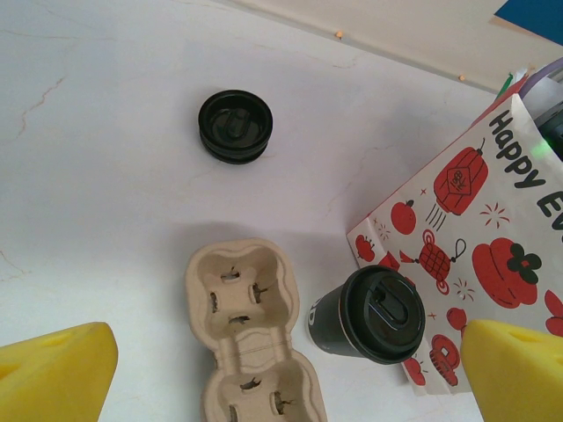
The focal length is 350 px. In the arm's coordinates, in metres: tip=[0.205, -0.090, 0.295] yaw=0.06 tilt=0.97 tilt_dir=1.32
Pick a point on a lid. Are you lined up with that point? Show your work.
Lid: pixel (235, 119)
Going straight down, the gripper lands at: (169, 369)
Error right in the picture ≈ 0.039 m
Error up in the picture ≈ 0.288 m
Picture right, in the arm's axes = (cos(yaw), sin(yaw)) = (cos(0.06), sin(0.06)) = (0.998, 0.060)
Picture up, in the arm's axes = (-sin(yaw), cos(yaw)) = (-0.060, 0.998)
Move = error right × picture right + error up × picture up = 0.039 × (0.998, 0.060) + 0.288 × (-0.060, 0.998) = (0.022, 0.290) m
New position = tip + move = (0.205, -0.090) + (0.022, 0.290) = (0.227, 0.200) m
Distance to move = √(0.022² + 0.290²) = 0.291 m
Lined up (within 0.02 m)? 0.291 ≥ 0.02, so no
